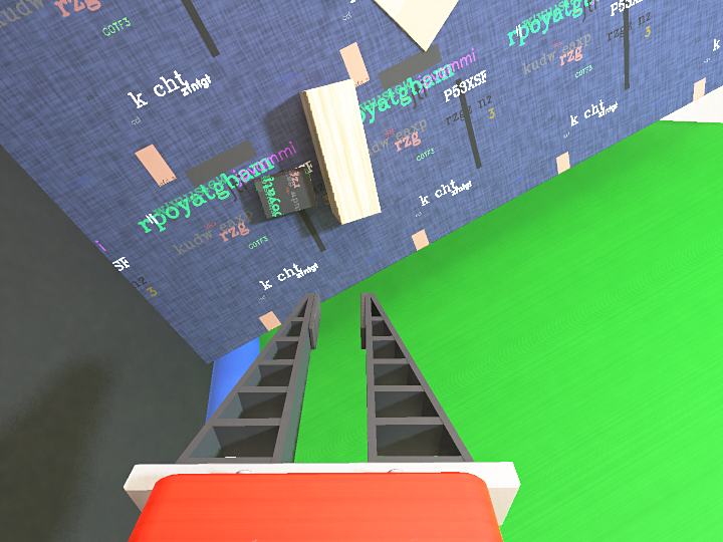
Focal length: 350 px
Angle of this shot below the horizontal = 60 degrees
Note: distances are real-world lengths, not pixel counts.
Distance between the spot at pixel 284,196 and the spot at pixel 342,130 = 92 mm
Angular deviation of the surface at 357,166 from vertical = 90 degrees
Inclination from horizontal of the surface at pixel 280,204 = 0 degrees
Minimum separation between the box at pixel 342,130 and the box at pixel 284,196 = 15 mm
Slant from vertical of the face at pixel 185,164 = 90 degrees
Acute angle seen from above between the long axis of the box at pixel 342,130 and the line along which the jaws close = 77 degrees
